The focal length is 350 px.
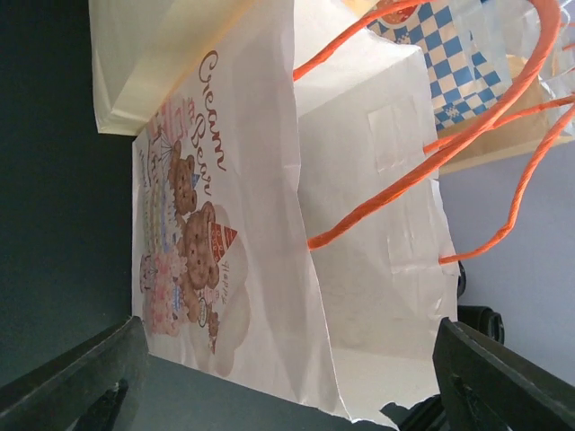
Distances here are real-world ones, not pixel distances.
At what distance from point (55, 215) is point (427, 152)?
31.8 cm

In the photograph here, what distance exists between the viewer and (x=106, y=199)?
0.346 m

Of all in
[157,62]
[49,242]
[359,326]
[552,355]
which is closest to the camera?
[157,62]

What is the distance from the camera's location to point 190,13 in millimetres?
201

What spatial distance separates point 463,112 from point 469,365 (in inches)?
13.37

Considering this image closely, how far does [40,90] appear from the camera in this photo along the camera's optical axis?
32.4 cm

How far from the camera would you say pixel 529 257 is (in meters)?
0.660

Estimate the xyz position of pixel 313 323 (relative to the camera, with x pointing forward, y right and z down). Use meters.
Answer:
(0.150, 0.010, 0.045)

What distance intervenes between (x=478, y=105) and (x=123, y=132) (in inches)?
13.86

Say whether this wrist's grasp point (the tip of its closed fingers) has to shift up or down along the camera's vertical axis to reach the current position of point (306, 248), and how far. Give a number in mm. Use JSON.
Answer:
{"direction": "up", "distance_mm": 20}

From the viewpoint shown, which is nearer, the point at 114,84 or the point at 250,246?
the point at 250,246

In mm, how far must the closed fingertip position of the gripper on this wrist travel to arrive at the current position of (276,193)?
85

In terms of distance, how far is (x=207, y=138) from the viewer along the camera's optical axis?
226mm

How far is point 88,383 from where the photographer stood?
6.8 centimetres

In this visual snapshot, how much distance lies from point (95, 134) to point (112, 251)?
118 millimetres

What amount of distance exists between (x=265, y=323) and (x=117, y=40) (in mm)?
253

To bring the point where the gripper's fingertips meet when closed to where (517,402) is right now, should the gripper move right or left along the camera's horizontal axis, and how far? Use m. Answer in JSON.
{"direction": "right", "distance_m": 0.039}

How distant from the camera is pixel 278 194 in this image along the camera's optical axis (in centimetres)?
16.8

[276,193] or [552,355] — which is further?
[552,355]

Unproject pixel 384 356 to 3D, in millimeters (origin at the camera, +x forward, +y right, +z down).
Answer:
(253, 69, 100)

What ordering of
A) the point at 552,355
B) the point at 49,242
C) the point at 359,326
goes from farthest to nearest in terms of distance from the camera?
the point at 552,355 → the point at 49,242 → the point at 359,326

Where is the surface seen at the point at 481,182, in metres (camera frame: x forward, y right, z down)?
(0.701, 0.385, -0.071)

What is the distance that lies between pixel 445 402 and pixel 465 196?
72.5cm

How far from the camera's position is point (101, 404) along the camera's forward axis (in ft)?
0.263

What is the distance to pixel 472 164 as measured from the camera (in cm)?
51.8

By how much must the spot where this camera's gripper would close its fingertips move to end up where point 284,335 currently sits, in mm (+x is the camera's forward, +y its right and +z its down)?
(71, -3, 22)

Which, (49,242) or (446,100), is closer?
(446,100)
